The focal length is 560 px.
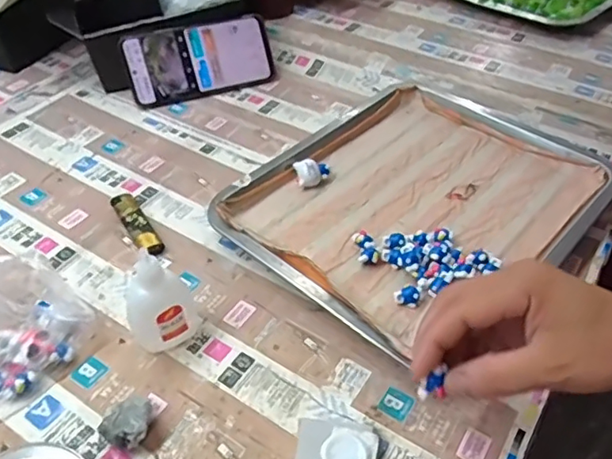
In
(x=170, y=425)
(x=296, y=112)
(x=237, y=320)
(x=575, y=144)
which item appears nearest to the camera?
(x=170, y=425)

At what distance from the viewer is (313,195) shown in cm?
51.8

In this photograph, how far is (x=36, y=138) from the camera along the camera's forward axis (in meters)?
0.589

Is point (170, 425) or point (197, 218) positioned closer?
point (170, 425)

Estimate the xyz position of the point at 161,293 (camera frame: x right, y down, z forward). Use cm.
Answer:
(-9.6, 4.3, 37.3)

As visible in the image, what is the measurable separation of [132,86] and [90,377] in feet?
1.140

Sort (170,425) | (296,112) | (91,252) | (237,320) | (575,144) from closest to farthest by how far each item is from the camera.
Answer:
(170,425)
(237,320)
(91,252)
(575,144)
(296,112)

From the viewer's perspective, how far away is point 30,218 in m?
0.507

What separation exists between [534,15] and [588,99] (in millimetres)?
162

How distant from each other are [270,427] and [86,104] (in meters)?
0.440

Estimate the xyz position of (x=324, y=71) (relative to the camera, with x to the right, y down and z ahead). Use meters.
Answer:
(0.022, -0.188, 0.666)

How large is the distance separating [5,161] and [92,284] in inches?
7.95

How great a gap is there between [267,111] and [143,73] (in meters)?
0.140

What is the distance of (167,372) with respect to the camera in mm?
394

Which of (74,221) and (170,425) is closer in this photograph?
(170,425)

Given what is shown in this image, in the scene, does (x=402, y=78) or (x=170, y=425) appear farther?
(x=402, y=78)

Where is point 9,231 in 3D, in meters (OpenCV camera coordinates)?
(-0.257, 0.002, 0.495)

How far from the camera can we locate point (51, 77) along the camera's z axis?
2.214 feet

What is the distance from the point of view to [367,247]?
46.1cm

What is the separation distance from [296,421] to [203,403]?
0.209 ft

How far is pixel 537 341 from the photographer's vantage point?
0.928ft

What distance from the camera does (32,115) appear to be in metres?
0.618

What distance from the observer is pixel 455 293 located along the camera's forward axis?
0.310 m
